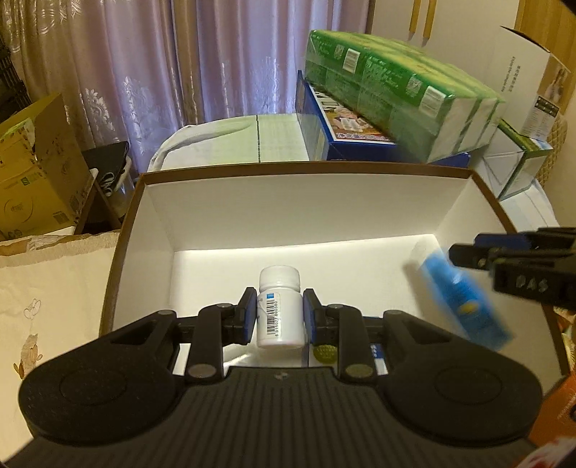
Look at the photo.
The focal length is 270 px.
Looking through the camera, the open white-lined box at pixel (x=295, y=216) is about 26 centimetres away.
The distance between the camera and the curtain at pixel (x=201, y=61) comes out to 98 centimetres.
The Euclidean distance from the open white-lined box at pixel (x=295, y=216) to the curtain at pixel (x=201, y=61) measures 109 centimetres.
The camera sees point (x=383, y=219) at a depth of 29 centimetres.
In the comparison between point (x=144, y=189) and point (x=106, y=295), the closer to the camera is point (x=106, y=295).
